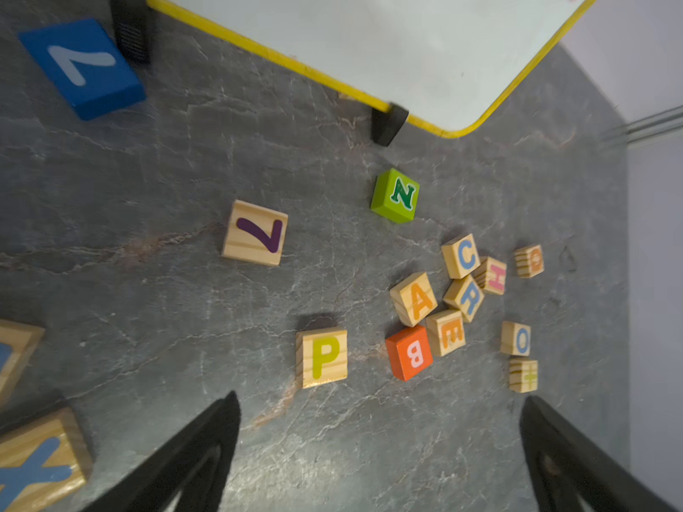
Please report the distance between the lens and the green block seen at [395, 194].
0.207 m
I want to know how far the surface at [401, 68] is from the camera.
0.182 m
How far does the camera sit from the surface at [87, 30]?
0.140 m
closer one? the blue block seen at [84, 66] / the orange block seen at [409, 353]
the blue block
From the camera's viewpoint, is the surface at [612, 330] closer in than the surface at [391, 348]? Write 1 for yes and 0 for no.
0
